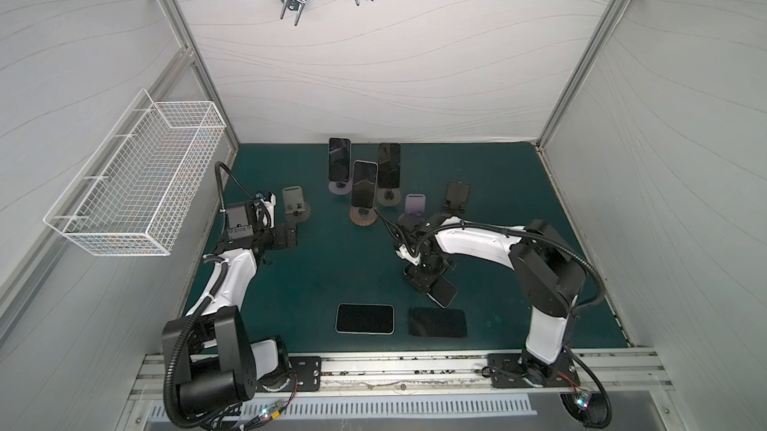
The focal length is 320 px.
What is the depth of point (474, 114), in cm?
120.1
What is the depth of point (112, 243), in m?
0.571
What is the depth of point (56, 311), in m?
0.561
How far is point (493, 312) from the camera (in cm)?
85.2
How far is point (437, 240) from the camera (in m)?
0.663
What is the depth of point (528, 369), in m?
0.670
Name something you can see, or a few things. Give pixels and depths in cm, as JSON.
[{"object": "white-edged phone", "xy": [357, 318], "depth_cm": 82.5}, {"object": "black phone", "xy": [424, 321], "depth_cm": 82.3}, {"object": "white slotted cable duct", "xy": [283, 410], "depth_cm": 70.4}, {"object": "wooden base phone stand", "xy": [362, 217], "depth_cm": 103.7}, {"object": "grey round stand back", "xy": [387, 197], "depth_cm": 109.6}, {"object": "grey phone stand", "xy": [297, 210], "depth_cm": 99.5}]
